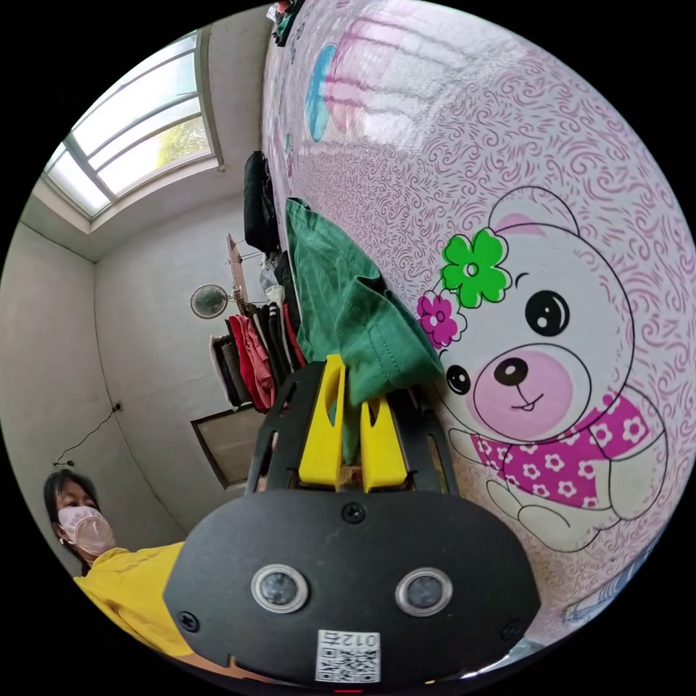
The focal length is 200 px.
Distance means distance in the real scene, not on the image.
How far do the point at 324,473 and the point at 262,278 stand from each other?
157.4 centimetres

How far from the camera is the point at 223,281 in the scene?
192.5cm

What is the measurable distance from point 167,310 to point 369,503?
2.690 meters

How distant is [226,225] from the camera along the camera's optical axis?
1.843 meters

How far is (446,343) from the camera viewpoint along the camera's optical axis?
4.33 inches

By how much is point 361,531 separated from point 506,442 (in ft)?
0.271

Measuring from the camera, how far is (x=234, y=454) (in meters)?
2.228

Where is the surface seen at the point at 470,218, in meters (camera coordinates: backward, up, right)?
(-0.070, 0.061, 0.056)

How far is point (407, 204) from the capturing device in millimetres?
103

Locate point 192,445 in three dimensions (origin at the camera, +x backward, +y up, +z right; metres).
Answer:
(-1.939, -1.117, -1.907)

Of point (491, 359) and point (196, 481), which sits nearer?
point (491, 359)

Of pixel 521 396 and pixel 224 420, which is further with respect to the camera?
pixel 224 420

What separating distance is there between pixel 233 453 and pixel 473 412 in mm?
2904

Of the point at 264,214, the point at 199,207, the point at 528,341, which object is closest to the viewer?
the point at 528,341

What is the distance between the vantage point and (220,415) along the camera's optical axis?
2.134 meters

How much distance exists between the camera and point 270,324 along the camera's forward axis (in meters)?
0.782

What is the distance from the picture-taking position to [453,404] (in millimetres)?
112

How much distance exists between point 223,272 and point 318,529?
2.500 meters

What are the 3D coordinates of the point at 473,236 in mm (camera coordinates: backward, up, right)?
(-73, 53, 57)

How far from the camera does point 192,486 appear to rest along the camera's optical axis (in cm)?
188.6

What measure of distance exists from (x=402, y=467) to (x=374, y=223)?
6.45 inches

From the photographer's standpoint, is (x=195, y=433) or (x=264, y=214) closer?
(x=264, y=214)

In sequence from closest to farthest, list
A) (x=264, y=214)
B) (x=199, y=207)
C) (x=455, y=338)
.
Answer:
(x=455, y=338), (x=264, y=214), (x=199, y=207)
